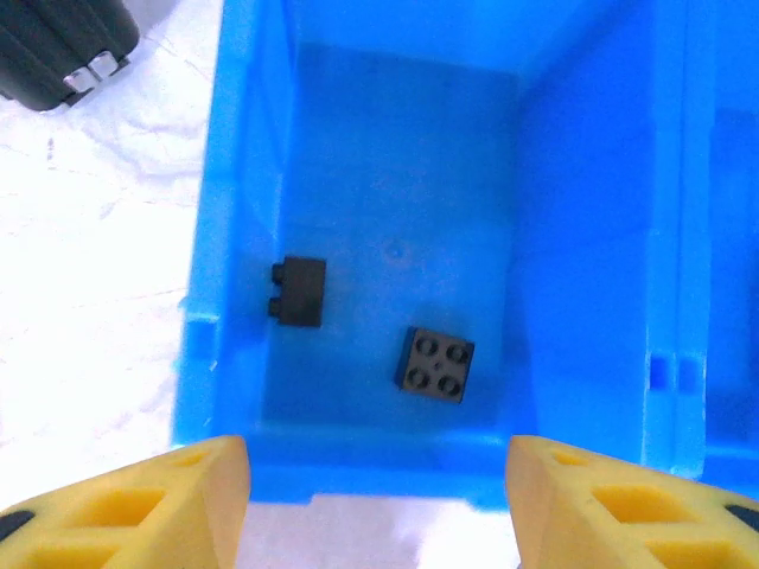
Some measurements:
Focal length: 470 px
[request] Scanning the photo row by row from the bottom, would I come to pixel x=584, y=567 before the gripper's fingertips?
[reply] Yes.
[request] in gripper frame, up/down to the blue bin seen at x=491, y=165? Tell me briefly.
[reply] Moving 19 millimeters up aligns it.
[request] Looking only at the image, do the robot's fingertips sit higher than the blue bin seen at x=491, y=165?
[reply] No.
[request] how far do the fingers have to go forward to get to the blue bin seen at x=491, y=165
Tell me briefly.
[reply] It's 197 millimeters.
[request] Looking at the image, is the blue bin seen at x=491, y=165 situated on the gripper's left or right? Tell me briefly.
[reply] Right, that's it.
